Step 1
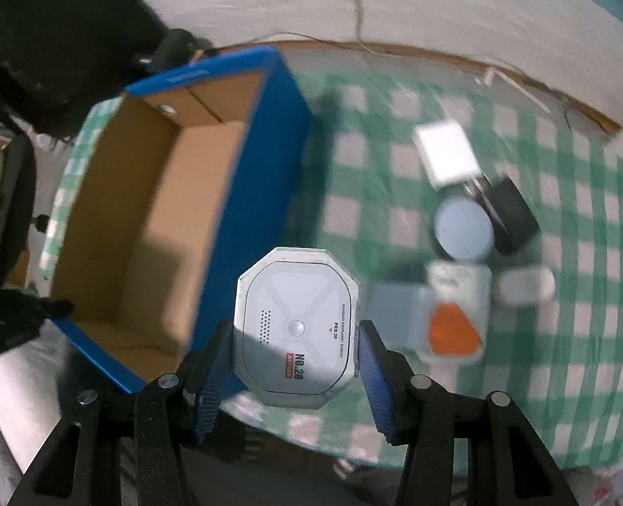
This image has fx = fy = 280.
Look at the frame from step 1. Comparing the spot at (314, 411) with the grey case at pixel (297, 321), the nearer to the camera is the grey case at pixel (297, 321).
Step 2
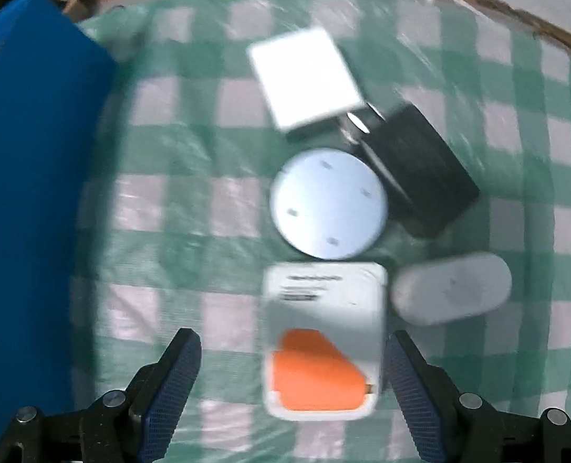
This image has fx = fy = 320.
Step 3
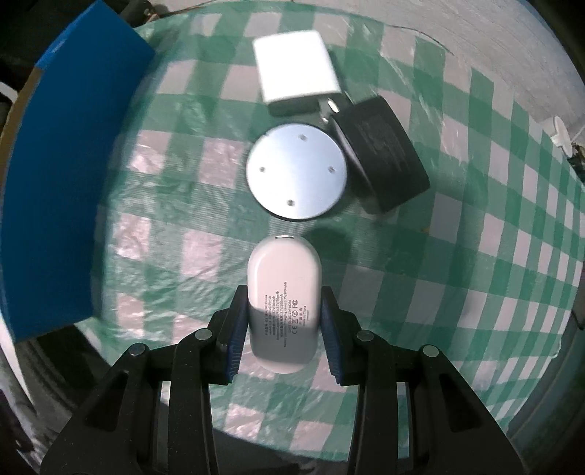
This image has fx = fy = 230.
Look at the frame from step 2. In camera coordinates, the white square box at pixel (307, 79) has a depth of 17cm.
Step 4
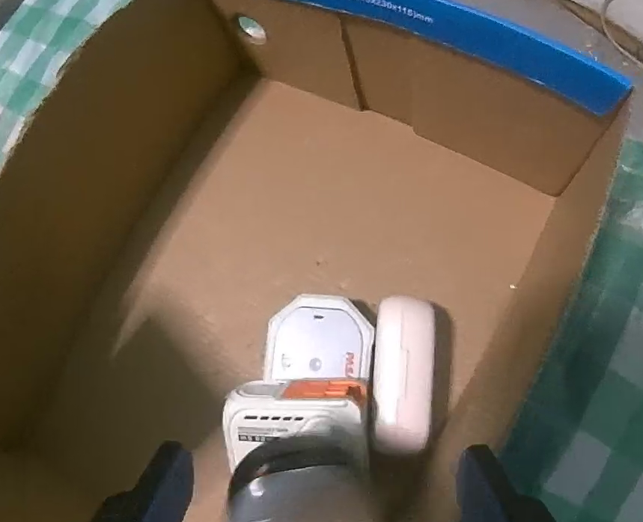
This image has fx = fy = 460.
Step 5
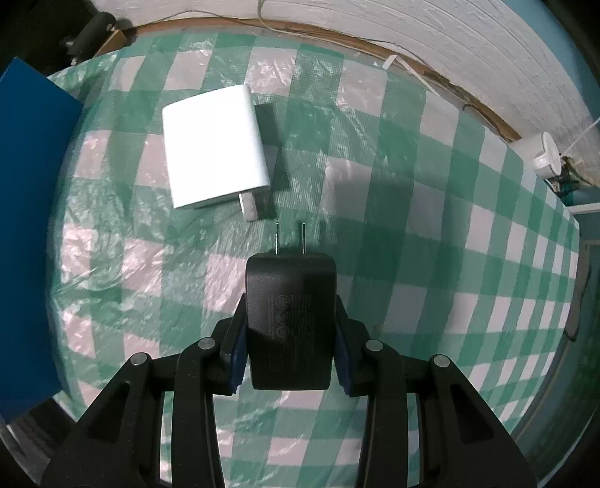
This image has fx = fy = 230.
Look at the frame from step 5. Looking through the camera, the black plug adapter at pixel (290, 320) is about 9cm away.
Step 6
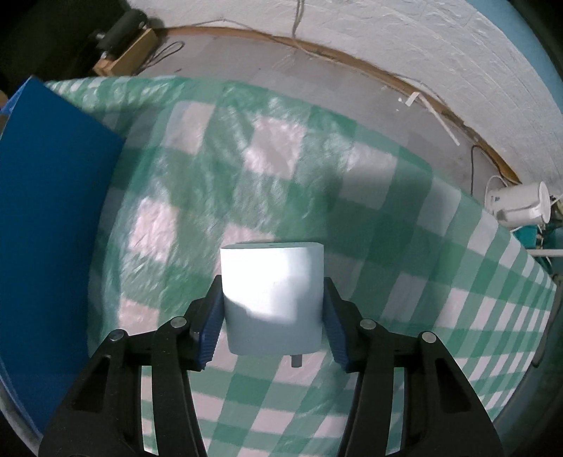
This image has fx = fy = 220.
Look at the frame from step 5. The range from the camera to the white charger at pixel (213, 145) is 10cm.
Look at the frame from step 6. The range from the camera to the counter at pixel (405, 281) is 13cm.
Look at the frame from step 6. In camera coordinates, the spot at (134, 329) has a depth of 12cm.
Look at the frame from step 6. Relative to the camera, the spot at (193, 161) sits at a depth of 13cm.
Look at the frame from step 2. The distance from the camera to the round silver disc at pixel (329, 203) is 16cm.
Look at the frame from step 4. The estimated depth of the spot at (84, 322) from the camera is 26cm.
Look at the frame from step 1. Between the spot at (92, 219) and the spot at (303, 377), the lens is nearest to the spot at (303, 377).
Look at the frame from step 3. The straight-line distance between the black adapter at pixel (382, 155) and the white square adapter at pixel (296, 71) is 8cm.
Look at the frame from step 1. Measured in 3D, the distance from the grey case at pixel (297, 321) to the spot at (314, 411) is 18cm.
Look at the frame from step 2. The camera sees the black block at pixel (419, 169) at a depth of 15cm.
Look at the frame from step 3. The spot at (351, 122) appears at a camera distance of 11cm.
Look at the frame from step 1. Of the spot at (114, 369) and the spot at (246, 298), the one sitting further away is the spot at (114, 369).
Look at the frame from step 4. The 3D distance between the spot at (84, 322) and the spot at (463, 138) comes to 25cm.
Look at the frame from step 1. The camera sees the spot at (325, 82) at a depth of 30cm.
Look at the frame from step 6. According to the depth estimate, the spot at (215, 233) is 13cm from the camera.
